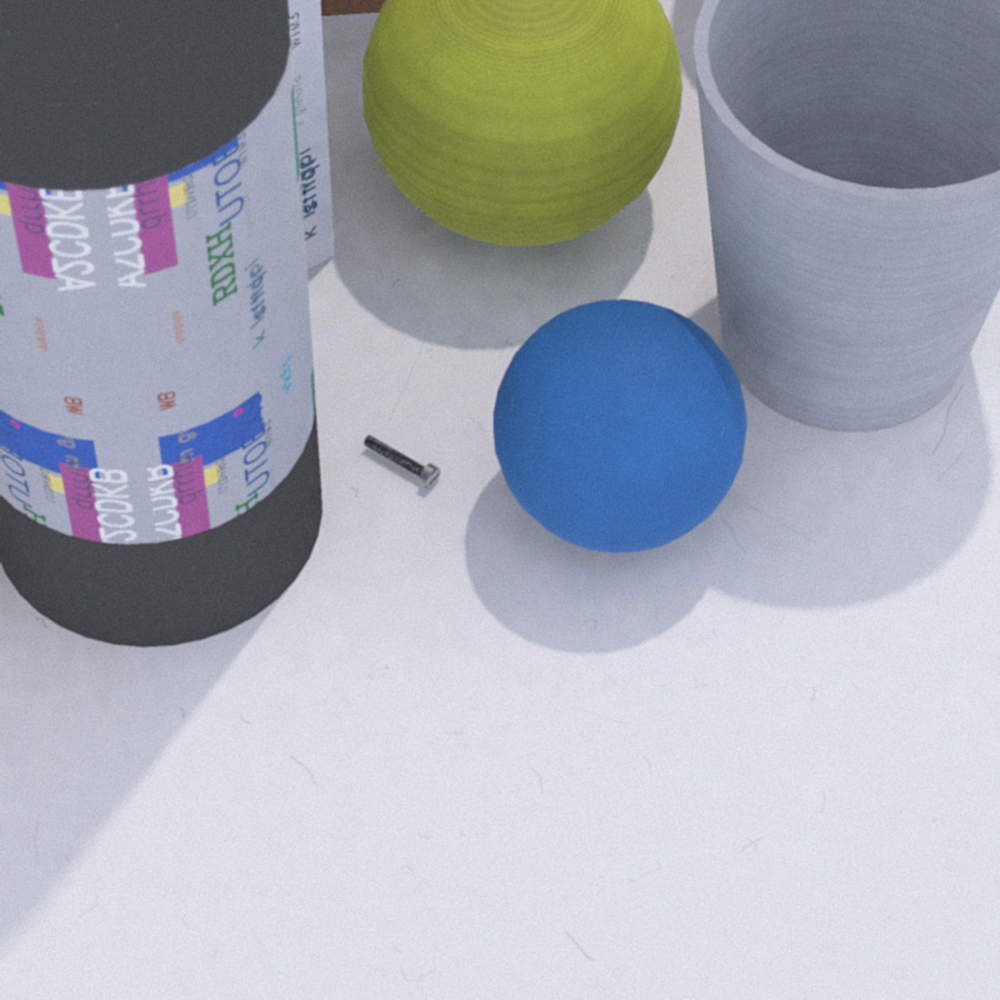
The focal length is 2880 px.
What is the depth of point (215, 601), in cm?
63.3
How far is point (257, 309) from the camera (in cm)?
56.9
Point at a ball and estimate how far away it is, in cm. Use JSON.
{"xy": [619, 425], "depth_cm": 61.5}
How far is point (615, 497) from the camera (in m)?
0.620
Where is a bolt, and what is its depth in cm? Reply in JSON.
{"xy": [405, 462], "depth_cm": 66.7}
